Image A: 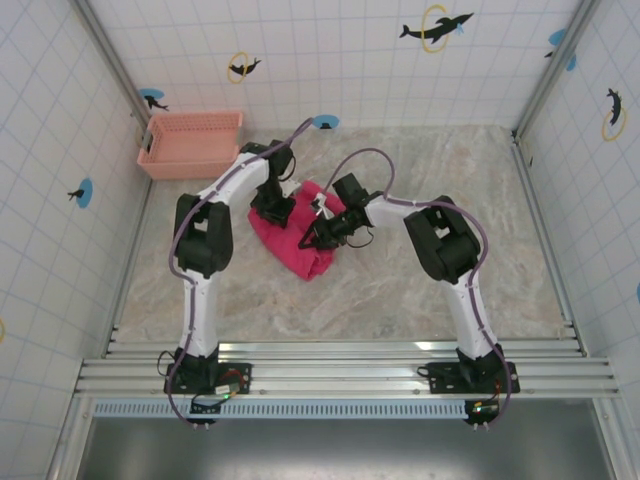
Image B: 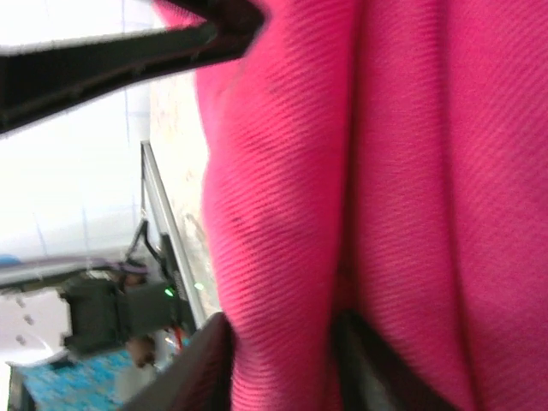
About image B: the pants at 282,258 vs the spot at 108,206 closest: the pants at 282,258
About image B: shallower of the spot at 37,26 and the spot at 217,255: the spot at 217,255
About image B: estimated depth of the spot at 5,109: 7.2 cm
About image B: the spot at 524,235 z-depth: 6.4 cm
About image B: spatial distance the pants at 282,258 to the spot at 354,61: 5.1 cm
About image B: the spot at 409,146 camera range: 7.5 cm
